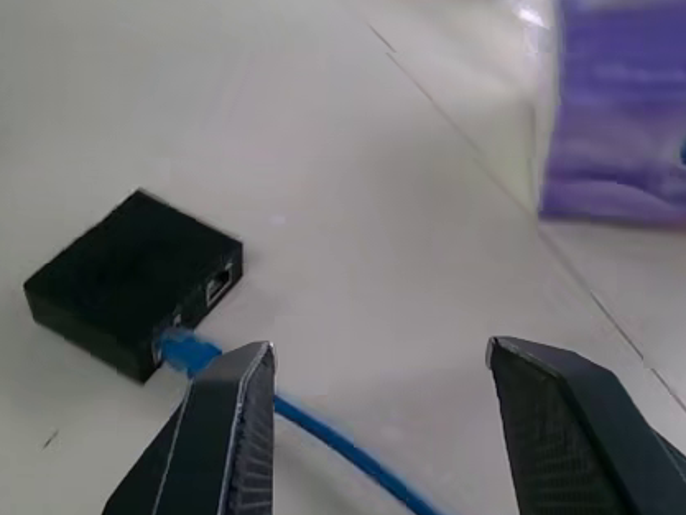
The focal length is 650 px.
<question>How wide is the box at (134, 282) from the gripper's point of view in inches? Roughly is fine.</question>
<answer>2</answer>
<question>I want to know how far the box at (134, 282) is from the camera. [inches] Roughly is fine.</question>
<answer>8</answer>
